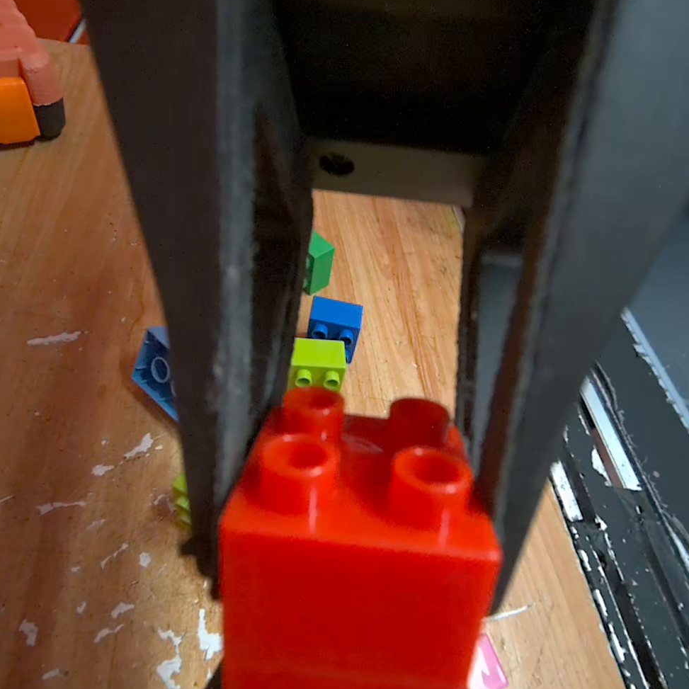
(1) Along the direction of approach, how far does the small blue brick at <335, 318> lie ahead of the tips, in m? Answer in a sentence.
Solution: The remaining forward travel before the fingers are even with the small blue brick at <335, 318> is 0.213 m.
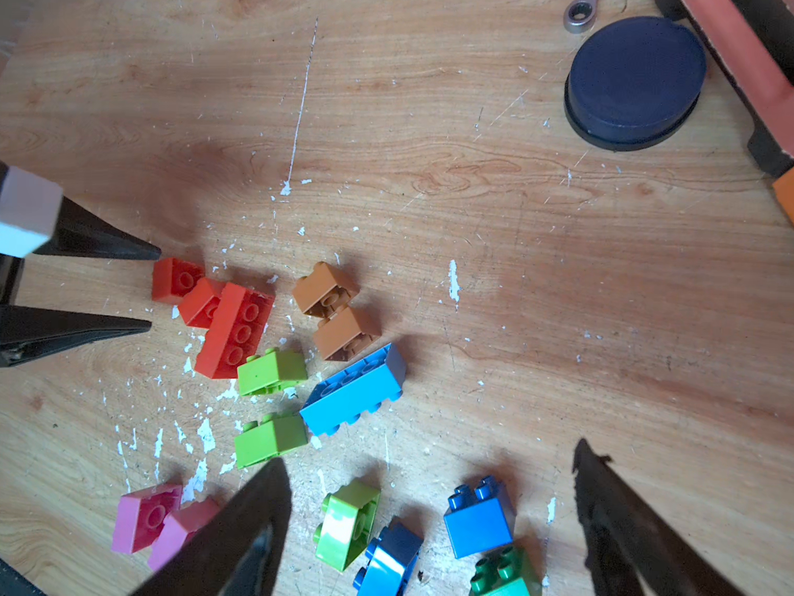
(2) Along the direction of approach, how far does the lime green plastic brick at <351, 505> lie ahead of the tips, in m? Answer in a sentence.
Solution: The remaining forward travel before the fingers are even with the lime green plastic brick at <351, 505> is 0.064 m.
